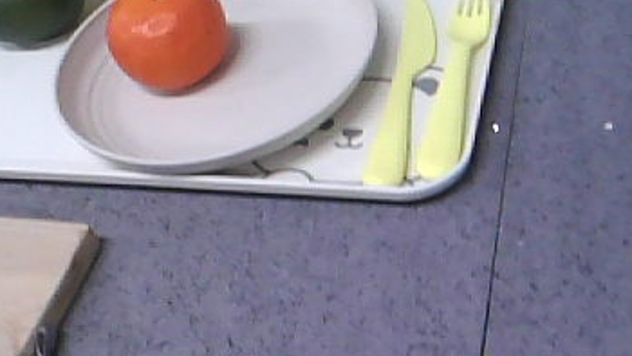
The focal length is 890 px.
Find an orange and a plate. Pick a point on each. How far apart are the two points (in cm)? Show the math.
Orange: pixel (167, 31), depth: about 50.7 cm
Plate: pixel (304, 17), depth: about 57.7 cm
Difference in the image plane: about 8.1 cm
Depth difference = 57.7 - 50.7 = 7.0 cm
Total distance = sqrt(difference in the image plane^2 + depth difference^2) = sqrt(8.1^2 + 7.0^2) = 10.7 cm
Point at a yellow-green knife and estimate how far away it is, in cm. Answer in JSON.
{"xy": [389, 161], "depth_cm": 47.2}
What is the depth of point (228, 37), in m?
0.575
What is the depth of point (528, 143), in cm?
47.4
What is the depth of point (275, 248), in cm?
45.9
